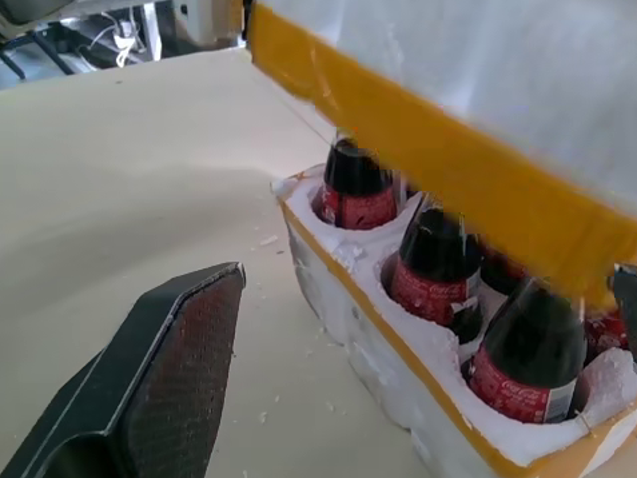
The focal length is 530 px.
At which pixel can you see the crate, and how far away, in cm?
[466,443], 24.0 cm

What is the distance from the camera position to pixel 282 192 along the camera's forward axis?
0.374 metres

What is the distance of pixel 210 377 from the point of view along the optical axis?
0.272ft

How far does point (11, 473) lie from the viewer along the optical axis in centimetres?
5.5

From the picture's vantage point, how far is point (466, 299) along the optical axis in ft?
0.945

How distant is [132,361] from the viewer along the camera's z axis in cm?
6.6

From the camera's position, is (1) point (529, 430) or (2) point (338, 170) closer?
(1) point (529, 430)

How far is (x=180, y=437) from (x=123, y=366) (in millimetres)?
13

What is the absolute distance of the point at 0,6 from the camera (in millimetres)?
335

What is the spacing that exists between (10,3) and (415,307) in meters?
0.307

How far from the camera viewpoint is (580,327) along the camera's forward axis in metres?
0.220

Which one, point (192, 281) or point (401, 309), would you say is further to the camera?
point (401, 309)

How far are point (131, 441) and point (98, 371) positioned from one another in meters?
0.011

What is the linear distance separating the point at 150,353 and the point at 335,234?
0.273 meters

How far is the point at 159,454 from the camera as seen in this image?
0.065 metres

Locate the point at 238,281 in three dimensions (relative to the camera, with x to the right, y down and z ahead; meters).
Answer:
(-0.015, 0.008, 0.102)

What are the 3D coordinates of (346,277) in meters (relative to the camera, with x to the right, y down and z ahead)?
(0.017, 0.023, 0.310)

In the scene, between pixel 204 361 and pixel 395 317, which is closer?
pixel 204 361
